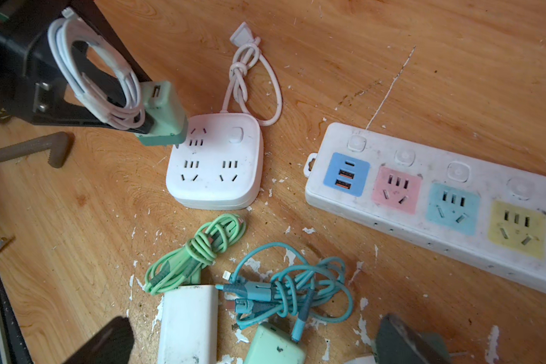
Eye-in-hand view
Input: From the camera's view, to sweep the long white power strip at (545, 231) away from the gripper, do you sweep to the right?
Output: yes
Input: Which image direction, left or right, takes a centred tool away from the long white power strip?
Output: left
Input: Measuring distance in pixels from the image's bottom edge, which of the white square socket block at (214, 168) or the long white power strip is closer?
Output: the long white power strip
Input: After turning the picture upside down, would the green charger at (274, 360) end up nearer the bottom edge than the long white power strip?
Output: no
